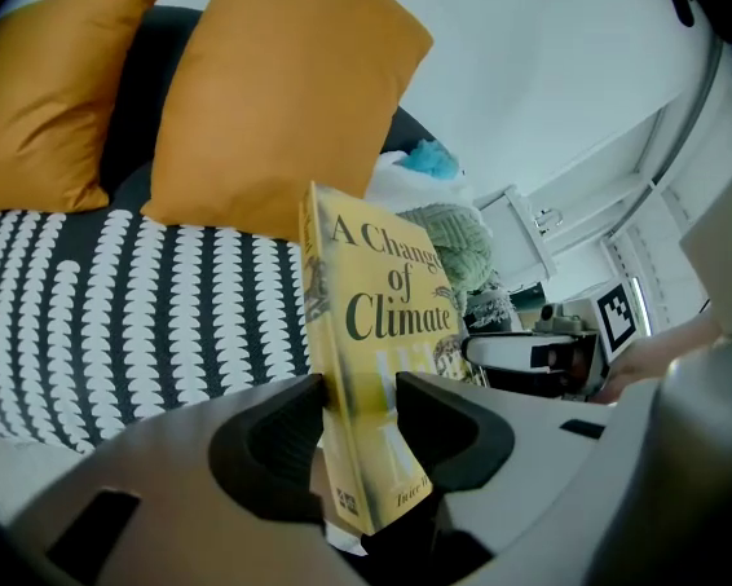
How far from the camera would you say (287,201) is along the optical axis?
26.1 cm

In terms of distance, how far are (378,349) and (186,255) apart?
32.5cm

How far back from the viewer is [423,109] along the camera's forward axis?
1.303ft

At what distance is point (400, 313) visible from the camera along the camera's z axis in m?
0.126

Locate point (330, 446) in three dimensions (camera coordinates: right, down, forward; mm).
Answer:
(-18, 84, 91)

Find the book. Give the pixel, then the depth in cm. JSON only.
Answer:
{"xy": [375, 327], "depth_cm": 11.3}

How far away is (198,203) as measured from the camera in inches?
8.01

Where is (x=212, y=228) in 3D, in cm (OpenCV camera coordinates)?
(-26.3, -10.9, 27.0)

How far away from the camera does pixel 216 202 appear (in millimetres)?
214

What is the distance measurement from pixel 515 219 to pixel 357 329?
1096mm

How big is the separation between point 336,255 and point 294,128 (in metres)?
0.224

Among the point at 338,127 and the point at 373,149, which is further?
the point at 373,149

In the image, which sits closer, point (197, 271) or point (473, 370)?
point (473, 370)

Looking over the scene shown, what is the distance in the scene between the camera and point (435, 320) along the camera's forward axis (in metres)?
0.142

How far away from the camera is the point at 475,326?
582 mm

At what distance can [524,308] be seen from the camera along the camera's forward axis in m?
1.876

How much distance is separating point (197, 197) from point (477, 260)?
1.652 feet

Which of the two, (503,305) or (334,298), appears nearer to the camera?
(334,298)
